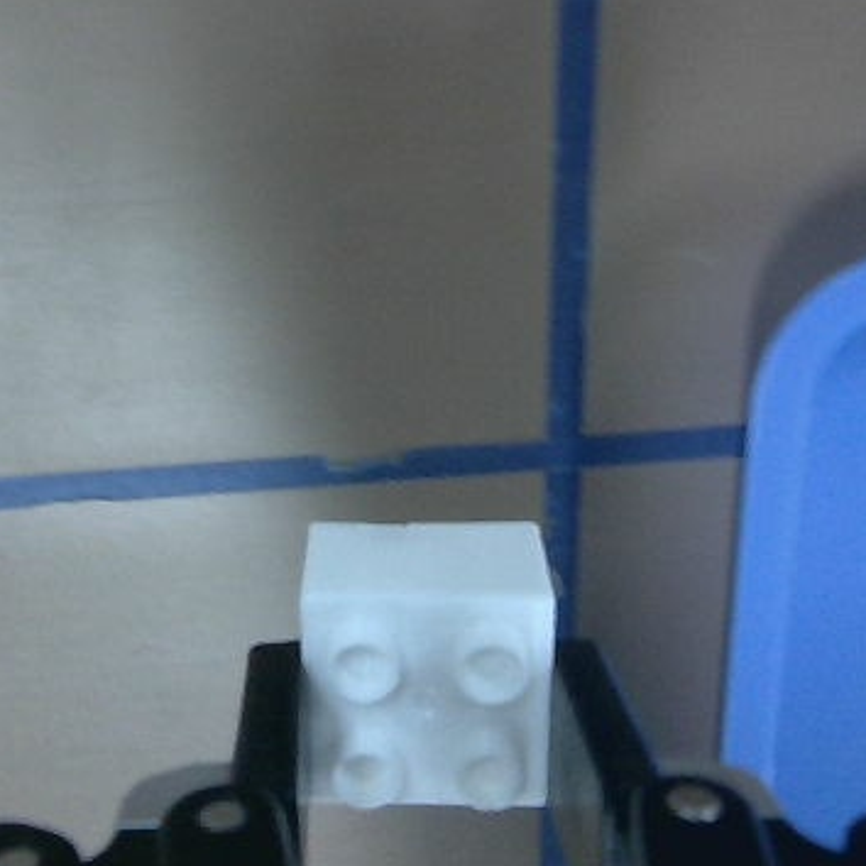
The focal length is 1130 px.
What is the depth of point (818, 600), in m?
0.334
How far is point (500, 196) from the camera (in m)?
0.289
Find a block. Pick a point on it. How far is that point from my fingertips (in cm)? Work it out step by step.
Where the fingertips would meet: pixel (422, 712), depth ≈ 16.0 cm
Block: pixel (429, 620), depth ≈ 14.6 cm
Ahead = object depth - fingertip depth = 14.6 - 16.0 = -1.4 cm
Right of the fingertips ≈ 0.0 cm
Down from the fingertips ≈ -1.7 cm
Total distance = √(ahead² + right² + down²) = √((-1.4)² + 0.0² + (-1.7)²) = 2.2 cm
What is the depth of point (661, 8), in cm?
27.4
